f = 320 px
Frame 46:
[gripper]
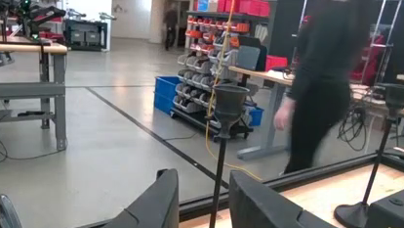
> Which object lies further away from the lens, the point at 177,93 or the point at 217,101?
the point at 177,93
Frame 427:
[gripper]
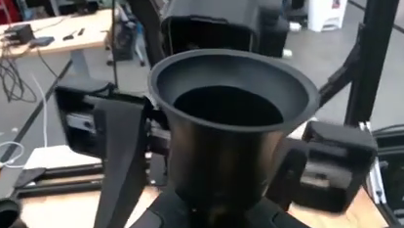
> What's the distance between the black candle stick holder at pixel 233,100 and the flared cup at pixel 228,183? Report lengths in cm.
3 centimeters
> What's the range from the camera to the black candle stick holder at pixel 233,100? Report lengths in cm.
9 centimeters
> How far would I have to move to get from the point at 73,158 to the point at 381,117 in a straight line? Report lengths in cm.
206 centimeters
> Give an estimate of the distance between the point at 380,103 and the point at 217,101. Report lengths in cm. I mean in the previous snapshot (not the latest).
202 centimeters
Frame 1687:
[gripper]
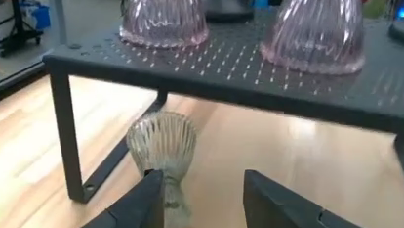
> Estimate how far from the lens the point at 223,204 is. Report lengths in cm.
29 centimeters
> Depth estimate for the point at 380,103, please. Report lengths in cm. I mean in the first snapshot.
200 centimeters
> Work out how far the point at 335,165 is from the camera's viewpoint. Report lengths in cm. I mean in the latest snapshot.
35 centimeters
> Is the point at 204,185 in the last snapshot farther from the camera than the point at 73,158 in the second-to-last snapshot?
no
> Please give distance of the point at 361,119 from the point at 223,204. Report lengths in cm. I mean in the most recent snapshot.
16 centimeters
